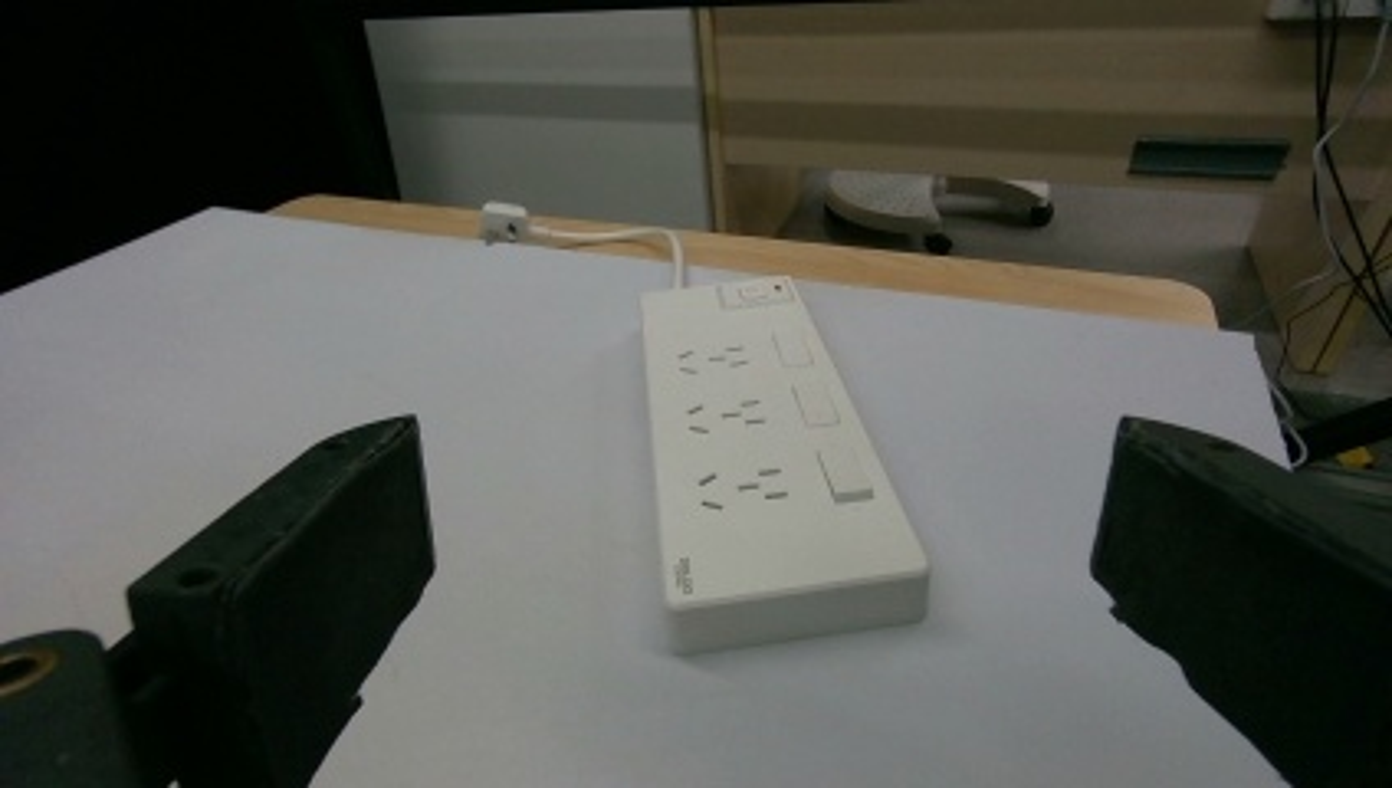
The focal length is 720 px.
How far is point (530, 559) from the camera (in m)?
0.274
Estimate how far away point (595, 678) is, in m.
0.229
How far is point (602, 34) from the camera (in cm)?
148.1
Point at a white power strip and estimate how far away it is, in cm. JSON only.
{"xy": [796, 563], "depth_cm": 23.2}
